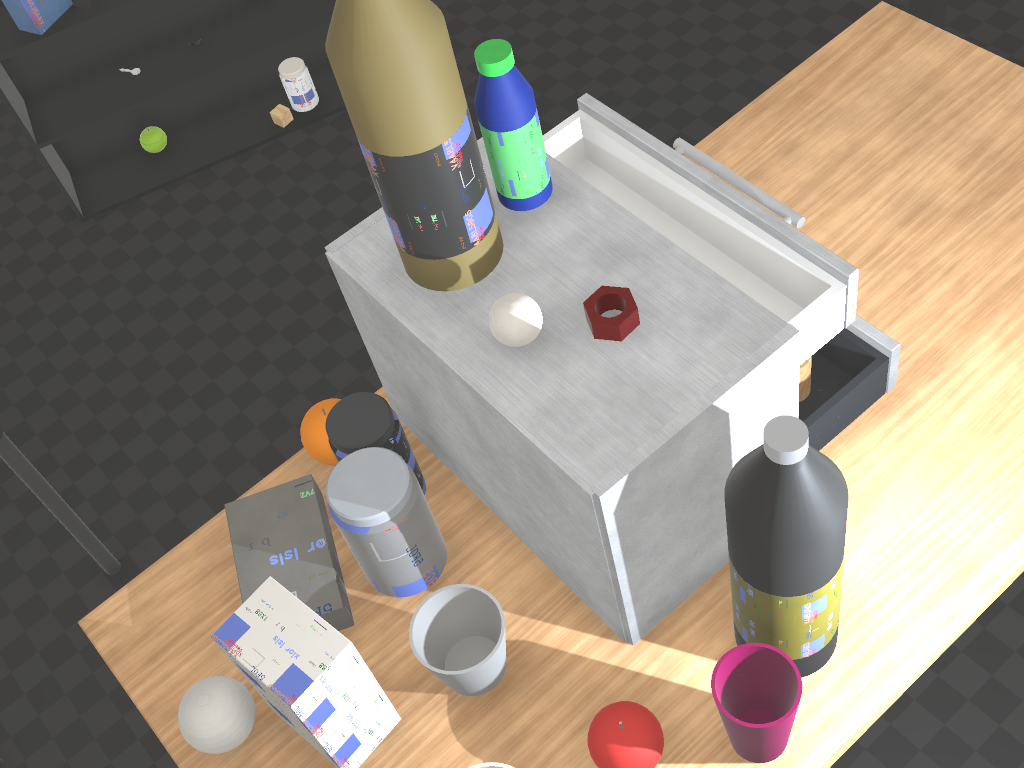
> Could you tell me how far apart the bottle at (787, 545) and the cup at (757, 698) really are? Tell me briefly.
The distance is about 21.5 cm.
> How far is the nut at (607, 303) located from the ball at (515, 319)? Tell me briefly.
Roughly 8.1 cm in a straight line.
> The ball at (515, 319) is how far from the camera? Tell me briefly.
About 96.9 cm from the camera.
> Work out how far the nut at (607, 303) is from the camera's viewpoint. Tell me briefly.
About 100.0 cm.
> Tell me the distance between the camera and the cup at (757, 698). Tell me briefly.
Roughly 103.7 cm.
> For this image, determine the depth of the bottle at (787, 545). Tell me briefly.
Looks like 88.0 cm.
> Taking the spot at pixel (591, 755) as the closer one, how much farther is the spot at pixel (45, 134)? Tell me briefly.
The spot at pixel (45, 134) sits 165.1 cm further back.
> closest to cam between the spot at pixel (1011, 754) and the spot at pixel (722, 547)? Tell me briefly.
The spot at pixel (722, 547).
